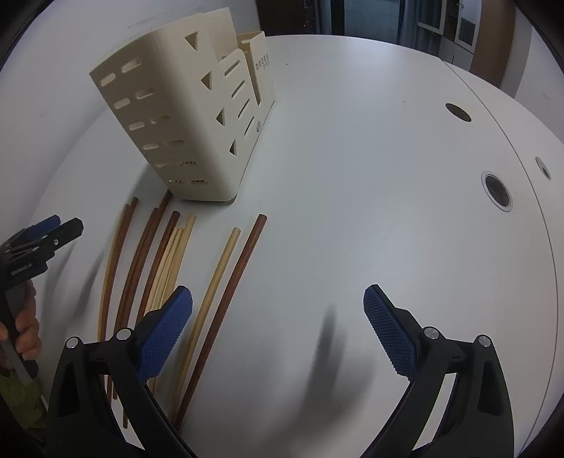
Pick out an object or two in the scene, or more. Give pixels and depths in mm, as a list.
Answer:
- table (353, 175): 190 mm
- holder (184, 117): 111 mm
- chopsticks (231, 286): 157 mm

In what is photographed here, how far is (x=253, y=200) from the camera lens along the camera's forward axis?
0.617 feet

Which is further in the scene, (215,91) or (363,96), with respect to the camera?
(363,96)

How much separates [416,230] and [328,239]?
7.8 cm

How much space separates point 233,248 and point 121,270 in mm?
127

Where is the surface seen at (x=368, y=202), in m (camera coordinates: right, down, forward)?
(0.074, -0.026, 0.175)

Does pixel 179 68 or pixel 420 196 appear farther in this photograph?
pixel 420 196

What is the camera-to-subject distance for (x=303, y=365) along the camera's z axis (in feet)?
0.407

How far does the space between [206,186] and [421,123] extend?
0.281 meters

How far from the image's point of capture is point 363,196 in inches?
7.02

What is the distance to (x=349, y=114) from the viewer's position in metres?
0.237

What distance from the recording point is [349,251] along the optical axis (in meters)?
0.157

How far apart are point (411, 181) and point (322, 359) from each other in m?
0.176

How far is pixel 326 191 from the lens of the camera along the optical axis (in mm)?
184

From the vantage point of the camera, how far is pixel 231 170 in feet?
0.575

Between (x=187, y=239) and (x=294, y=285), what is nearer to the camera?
(x=294, y=285)

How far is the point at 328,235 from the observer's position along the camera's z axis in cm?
16.5

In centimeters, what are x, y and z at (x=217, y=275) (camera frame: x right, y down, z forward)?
(-5.0, 3.4, 16.1)
